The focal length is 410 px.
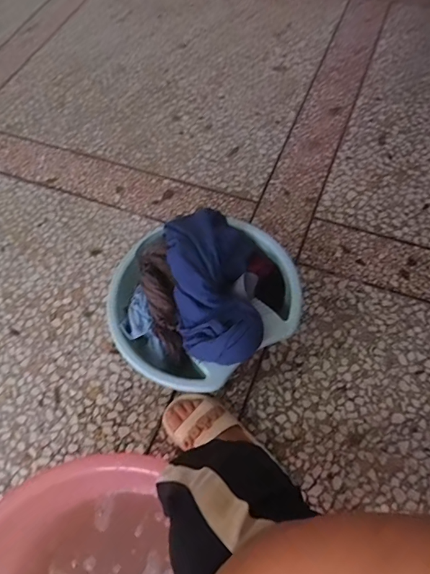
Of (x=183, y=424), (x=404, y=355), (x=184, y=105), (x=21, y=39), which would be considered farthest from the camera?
(x=21, y=39)

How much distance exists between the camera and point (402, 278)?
890 millimetres

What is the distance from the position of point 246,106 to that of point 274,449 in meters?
0.934

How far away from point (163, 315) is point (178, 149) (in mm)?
590

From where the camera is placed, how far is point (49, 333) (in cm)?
89.1

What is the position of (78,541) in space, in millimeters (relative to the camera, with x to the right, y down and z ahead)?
(-213, 398, 643)

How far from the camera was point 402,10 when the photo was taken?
4.029ft

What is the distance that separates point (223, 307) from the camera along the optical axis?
70.2 centimetres

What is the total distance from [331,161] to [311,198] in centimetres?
13.6

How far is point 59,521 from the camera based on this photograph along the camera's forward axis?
0.653 metres

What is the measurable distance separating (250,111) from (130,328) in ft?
2.533

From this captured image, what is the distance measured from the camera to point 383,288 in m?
0.884

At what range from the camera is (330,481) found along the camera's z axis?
72.0cm

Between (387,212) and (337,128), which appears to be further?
(337,128)

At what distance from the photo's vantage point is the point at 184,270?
2.347ft

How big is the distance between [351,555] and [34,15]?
1962mm

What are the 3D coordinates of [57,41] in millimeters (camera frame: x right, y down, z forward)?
(-563, -880, 1472)

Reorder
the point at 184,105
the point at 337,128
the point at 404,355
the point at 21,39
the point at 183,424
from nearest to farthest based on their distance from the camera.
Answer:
the point at 183,424 → the point at 404,355 → the point at 337,128 → the point at 184,105 → the point at 21,39

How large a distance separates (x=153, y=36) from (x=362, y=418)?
1.369m

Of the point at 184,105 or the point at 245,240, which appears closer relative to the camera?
the point at 245,240

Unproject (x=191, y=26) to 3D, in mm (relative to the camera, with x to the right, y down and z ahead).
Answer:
(-79, -890, 1403)

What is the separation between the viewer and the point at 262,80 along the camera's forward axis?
4.051 ft

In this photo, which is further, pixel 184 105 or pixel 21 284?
pixel 184 105
